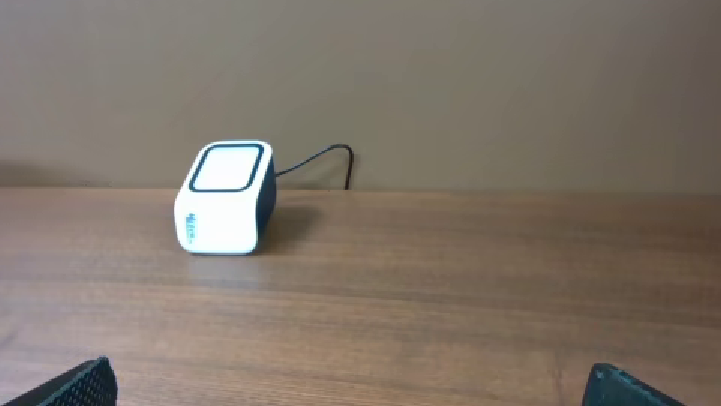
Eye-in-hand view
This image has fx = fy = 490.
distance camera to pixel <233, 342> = 38.2 cm
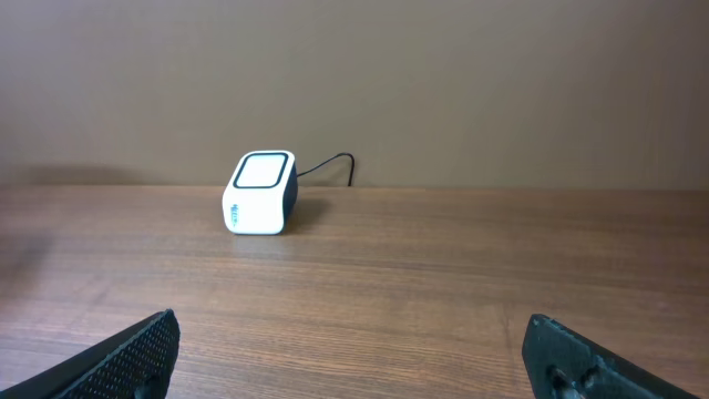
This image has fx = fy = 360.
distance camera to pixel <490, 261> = 42.1 cm
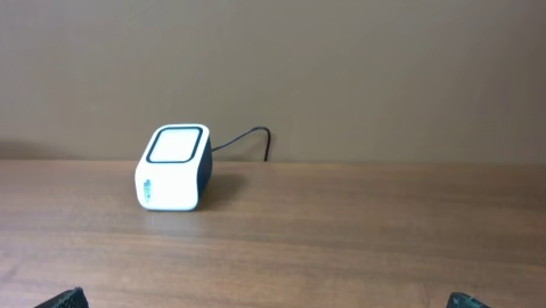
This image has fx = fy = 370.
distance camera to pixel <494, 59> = 52.5 cm
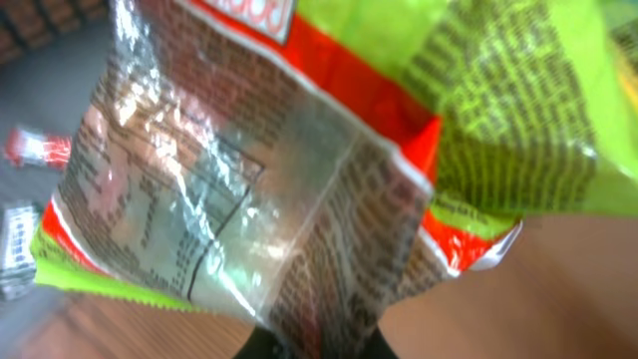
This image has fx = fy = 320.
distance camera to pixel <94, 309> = 36.3 cm
